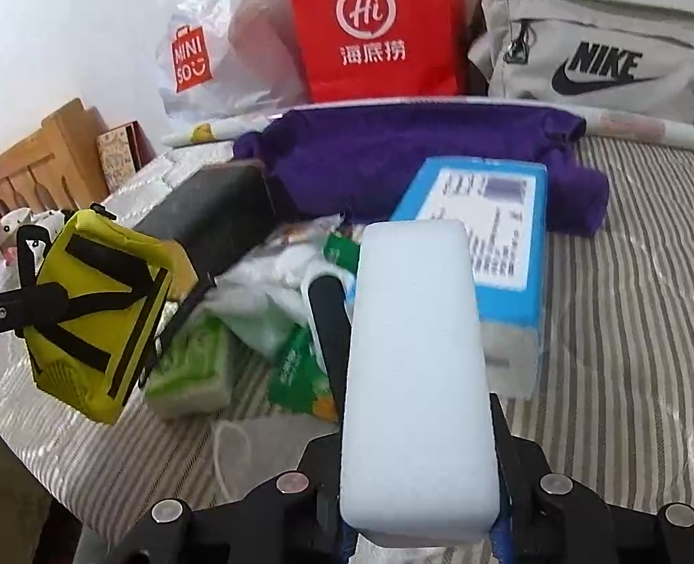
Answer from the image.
Prompt: In terms of depth, which comes first from the camera: the white foam block or the surface at column 583, row 285? Answer in a sentence.
Response: The white foam block is the nearer one.

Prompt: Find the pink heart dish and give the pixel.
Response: This image doesn't seem to have a pink heart dish in it.

